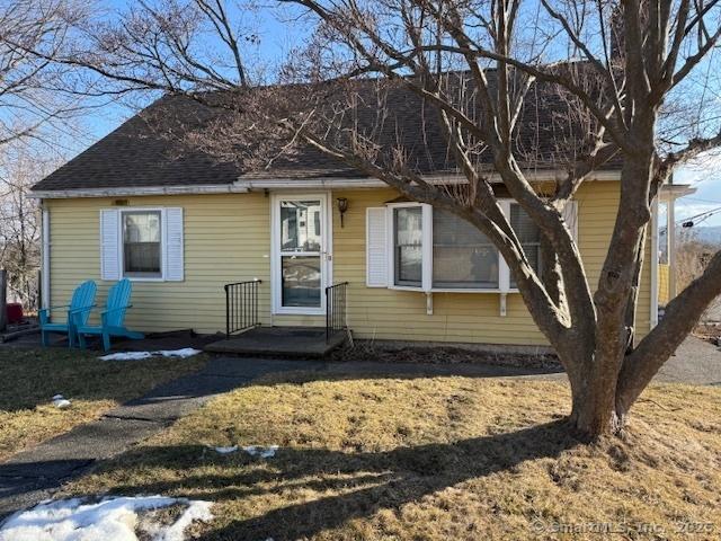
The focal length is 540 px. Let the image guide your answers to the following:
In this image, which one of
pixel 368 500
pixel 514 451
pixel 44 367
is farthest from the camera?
pixel 44 367

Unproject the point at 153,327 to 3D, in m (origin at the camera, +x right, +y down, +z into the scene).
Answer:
(-3.58, 0.99, 9.41)

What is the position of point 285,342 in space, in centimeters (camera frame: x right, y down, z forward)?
(-108, 103, 782)

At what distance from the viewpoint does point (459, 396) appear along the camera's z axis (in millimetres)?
5559

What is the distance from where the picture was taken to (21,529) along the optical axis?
297cm

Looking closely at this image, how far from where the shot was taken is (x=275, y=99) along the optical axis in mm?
4699

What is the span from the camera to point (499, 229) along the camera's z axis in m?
4.41

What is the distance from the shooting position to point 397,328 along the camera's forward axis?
835 cm

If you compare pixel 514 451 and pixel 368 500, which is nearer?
pixel 368 500

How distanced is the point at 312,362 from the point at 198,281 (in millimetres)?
3033

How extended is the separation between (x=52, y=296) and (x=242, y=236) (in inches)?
155

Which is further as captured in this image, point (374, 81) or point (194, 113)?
point (194, 113)

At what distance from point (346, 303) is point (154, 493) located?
533 cm

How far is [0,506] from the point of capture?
10.8 ft

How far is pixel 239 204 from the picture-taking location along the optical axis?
8945mm

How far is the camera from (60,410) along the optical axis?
5.16 metres

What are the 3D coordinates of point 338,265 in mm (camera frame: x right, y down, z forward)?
(-347, -80, 8578)

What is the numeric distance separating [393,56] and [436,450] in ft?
9.80

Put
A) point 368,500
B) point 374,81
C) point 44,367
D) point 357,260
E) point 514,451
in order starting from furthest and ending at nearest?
point 357,260
point 44,367
point 374,81
point 514,451
point 368,500

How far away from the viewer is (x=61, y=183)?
31.4 feet

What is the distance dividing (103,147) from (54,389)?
21.3 ft

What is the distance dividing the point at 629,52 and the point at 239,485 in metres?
3.77
